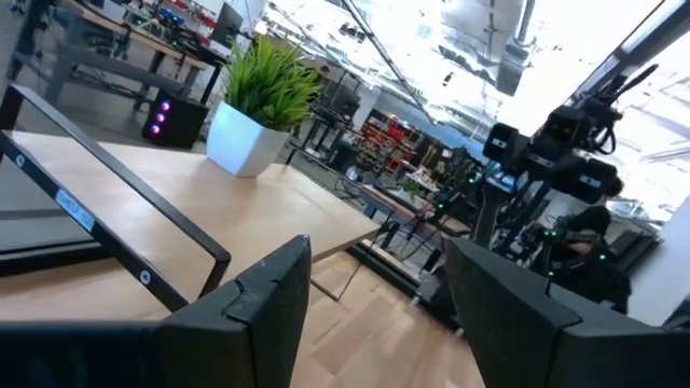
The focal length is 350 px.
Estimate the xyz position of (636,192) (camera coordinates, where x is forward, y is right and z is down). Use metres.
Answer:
(3.573, 2.995, -0.045)

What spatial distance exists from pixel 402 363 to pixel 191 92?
400.5 centimetres

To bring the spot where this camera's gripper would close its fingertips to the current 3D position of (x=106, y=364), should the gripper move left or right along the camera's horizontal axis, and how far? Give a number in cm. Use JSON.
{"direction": "left", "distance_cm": 3.5}

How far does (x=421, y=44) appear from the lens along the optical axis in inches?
164.07

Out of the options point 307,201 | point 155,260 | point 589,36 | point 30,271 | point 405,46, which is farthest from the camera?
point 405,46

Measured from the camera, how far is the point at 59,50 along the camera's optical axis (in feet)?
9.035

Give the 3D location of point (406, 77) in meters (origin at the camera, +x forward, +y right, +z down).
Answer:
(4.284, 0.733, -1.472)

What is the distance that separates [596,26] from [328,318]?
3.611 metres

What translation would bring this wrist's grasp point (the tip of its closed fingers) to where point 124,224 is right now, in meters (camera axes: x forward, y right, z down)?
(0.108, -0.150, -0.002)

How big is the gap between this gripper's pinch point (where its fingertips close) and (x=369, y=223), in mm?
424

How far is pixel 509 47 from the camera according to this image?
141.45 inches

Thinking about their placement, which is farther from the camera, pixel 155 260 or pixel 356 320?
pixel 356 320

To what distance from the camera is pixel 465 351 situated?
65.7 cm

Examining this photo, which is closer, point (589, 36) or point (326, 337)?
point (326, 337)

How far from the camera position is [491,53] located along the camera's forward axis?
3828 mm

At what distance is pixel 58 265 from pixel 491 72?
428.1cm

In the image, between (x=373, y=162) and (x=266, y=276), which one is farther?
(x=373, y=162)

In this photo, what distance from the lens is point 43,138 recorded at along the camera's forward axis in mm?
256

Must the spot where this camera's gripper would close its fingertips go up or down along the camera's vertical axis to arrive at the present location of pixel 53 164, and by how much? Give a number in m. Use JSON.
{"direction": "up", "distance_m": 0.041}

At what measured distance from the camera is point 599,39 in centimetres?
301.4

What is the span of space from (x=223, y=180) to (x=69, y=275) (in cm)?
18.1

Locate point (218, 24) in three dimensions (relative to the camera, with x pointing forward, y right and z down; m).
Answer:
(3.751, -1.396, -1.868)

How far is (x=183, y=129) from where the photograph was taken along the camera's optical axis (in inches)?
138.42

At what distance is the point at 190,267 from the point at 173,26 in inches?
159.96

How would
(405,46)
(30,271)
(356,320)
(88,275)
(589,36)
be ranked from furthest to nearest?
(405,46) > (589,36) > (356,320) > (88,275) > (30,271)

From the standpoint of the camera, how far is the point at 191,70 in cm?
386.1

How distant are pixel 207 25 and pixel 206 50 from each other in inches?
10.46
